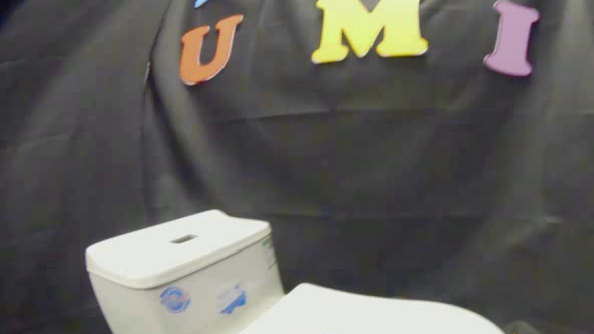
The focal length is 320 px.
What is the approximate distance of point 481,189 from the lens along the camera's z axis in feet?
3.08

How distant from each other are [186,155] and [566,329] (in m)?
1.66

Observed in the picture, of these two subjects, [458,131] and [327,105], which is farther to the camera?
[327,105]

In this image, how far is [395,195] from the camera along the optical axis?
3.515 feet

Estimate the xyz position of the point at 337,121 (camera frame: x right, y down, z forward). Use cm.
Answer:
(13.6, -18.4, 113.5)

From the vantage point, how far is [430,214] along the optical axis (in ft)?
3.36

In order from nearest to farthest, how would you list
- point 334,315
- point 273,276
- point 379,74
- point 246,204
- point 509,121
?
point 334,315 < point 273,276 < point 509,121 < point 379,74 < point 246,204

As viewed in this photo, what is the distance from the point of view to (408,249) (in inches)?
42.10

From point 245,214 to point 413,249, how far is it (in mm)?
701

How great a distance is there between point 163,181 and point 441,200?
121.8cm

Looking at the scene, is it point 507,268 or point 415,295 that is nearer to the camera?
point 507,268

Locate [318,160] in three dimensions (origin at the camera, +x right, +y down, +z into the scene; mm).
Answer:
(78, -26, 1181)

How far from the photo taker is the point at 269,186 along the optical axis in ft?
4.20

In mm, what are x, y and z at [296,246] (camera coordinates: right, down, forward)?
(-12, 355, 1258)

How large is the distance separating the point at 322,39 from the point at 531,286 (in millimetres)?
1275

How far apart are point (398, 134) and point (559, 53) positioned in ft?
2.08

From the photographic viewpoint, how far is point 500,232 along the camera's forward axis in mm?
906

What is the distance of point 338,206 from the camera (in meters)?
1.17

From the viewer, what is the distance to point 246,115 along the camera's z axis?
50.94 inches

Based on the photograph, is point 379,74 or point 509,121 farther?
point 379,74

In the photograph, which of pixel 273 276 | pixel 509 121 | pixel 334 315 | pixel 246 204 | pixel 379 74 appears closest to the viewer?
pixel 334 315

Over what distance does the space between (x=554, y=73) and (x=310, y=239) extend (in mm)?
1107

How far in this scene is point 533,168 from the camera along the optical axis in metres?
0.83
